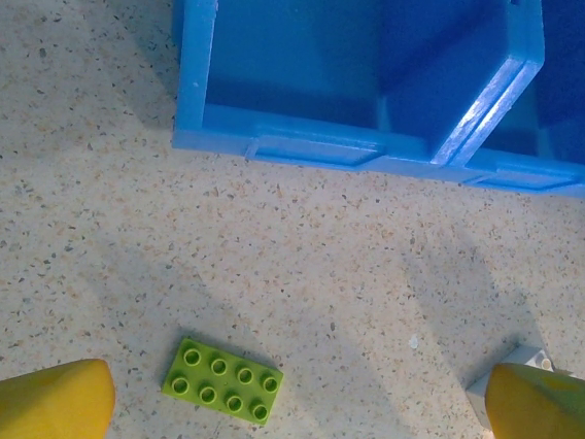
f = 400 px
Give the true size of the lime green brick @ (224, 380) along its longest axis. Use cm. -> Around 6.2 cm
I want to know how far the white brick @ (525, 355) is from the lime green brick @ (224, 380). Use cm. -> Around 22.3 cm
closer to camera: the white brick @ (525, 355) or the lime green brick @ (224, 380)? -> The lime green brick
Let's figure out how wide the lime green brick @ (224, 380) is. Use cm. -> Around 3.1 cm
